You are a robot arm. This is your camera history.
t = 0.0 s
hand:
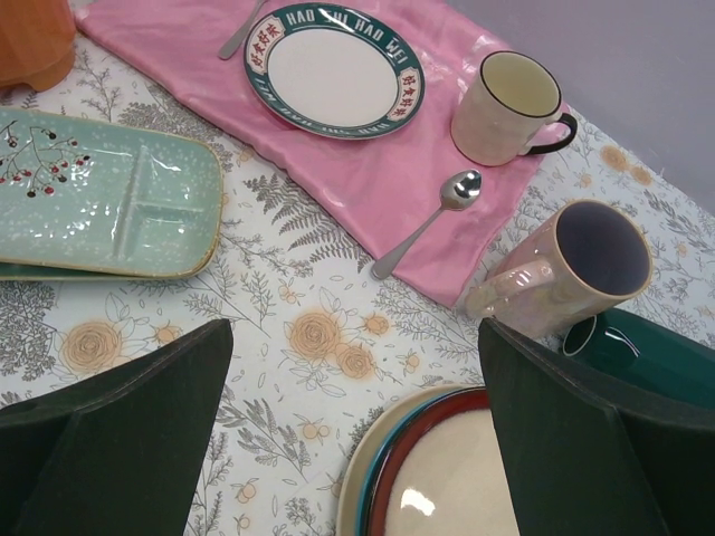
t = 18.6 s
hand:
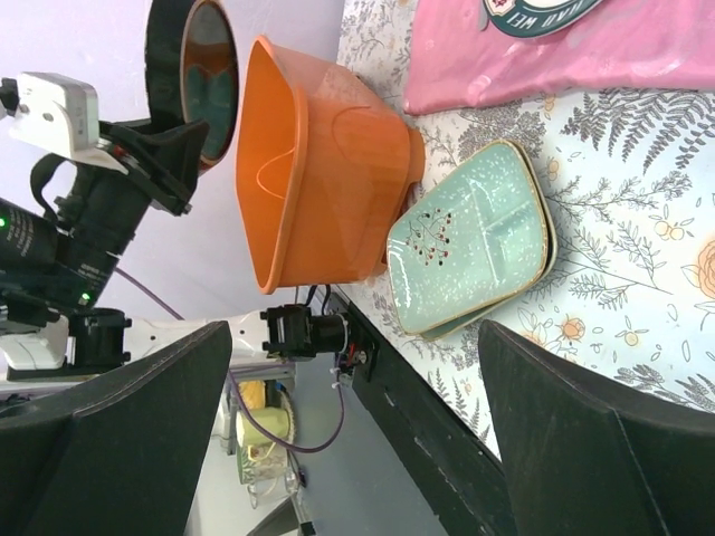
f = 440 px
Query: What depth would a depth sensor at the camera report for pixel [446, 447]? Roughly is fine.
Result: 49 cm
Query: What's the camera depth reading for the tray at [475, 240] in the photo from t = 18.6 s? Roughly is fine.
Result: 41 cm
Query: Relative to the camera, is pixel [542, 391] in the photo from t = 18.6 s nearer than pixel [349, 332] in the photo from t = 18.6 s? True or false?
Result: True
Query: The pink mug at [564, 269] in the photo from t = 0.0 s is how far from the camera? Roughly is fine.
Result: 32 cm
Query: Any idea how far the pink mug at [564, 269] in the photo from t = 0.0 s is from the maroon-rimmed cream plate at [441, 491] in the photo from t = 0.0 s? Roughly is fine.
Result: 18 cm
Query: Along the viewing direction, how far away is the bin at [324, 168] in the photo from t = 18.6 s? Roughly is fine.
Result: 47 cm
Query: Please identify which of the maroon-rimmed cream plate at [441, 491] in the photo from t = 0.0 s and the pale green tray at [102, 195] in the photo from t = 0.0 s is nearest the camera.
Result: The maroon-rimmed cream plate
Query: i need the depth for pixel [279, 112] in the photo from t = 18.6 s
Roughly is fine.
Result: 77 cm
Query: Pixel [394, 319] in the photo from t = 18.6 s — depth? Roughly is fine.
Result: 60 cm
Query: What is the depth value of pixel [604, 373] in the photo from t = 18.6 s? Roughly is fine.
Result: 32 cm
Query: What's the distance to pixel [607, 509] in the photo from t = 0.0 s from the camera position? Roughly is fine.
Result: 7 cm
